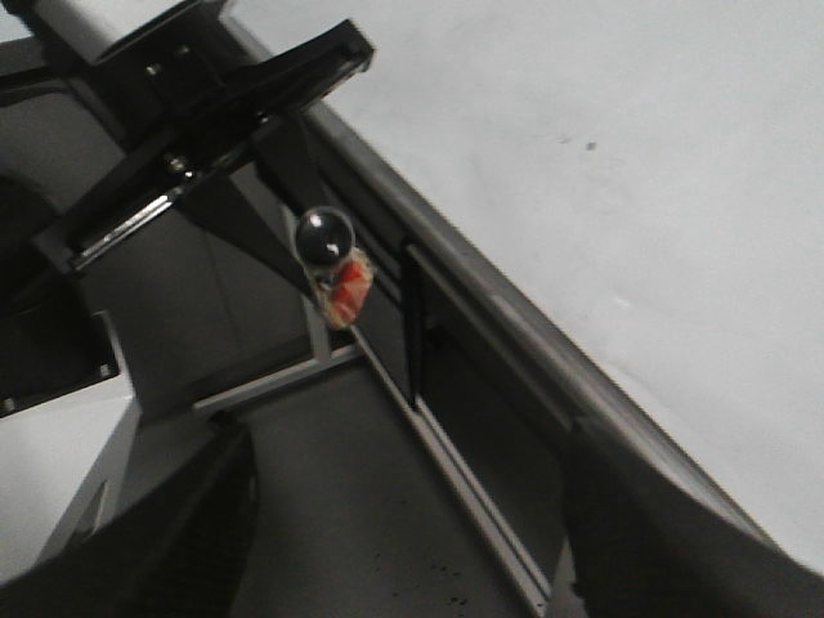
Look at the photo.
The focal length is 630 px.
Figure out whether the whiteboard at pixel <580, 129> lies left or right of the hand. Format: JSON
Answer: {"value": "right"}
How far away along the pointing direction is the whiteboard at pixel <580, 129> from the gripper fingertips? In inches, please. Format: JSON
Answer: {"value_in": 12.5}
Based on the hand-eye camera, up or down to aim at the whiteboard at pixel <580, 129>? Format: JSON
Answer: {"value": "up"}
